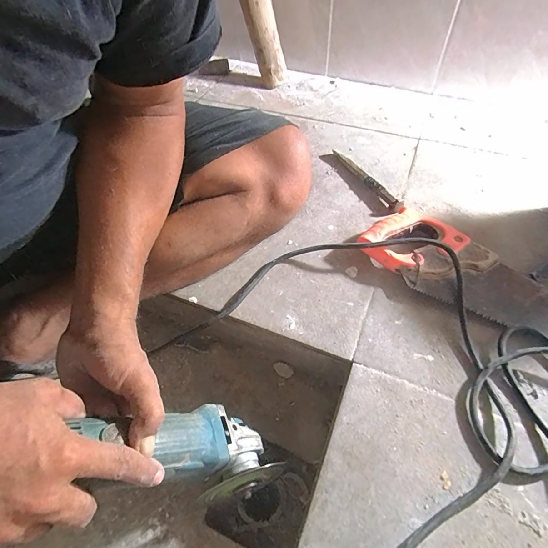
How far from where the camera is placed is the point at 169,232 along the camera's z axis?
1.277 feet

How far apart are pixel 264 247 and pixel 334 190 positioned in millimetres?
177

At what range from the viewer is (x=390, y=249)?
0.46 metres

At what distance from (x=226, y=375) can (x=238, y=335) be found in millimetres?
64

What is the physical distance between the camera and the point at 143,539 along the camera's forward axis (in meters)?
0.38

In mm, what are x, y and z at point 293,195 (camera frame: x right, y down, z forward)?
(24, -97, 426)

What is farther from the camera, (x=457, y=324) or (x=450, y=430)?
(x=457, y=324)

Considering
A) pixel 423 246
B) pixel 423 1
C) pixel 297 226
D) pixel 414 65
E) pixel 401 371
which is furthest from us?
pixel 414 65

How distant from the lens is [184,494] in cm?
40.2

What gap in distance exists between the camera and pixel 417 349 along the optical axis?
408 millimetres

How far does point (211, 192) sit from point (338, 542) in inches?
14.35

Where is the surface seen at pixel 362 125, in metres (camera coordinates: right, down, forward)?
(0.186, -0.311, 0.720)

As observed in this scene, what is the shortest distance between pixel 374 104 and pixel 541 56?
35.1cm

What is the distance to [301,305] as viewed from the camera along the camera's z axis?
44.9 centimetres

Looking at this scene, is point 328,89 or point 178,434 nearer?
point 178,434

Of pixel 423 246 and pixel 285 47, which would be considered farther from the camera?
pixel 285 47

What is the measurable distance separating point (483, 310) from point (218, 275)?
34.3cm

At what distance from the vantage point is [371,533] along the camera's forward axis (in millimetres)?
301

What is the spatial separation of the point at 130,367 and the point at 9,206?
0.17m

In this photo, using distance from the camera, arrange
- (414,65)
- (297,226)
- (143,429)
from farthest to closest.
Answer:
(414,65) > (297,226) > (143,429)

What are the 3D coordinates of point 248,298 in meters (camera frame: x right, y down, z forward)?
(-0.034, 0.032, 0.458)

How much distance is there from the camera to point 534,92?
70.2 centimetres

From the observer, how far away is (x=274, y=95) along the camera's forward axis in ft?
2.65
